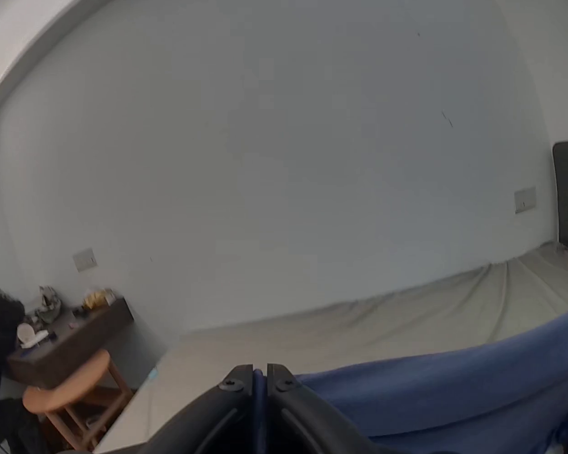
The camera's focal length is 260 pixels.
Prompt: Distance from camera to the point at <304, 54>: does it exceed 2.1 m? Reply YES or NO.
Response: NO

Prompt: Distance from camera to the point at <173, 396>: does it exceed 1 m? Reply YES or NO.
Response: NO

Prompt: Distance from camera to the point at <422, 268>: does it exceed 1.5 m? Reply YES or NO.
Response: NO

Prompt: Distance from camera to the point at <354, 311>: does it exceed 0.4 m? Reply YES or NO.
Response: YES

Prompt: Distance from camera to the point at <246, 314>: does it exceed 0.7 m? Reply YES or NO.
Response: YES

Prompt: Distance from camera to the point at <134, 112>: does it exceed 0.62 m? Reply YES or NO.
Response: YES

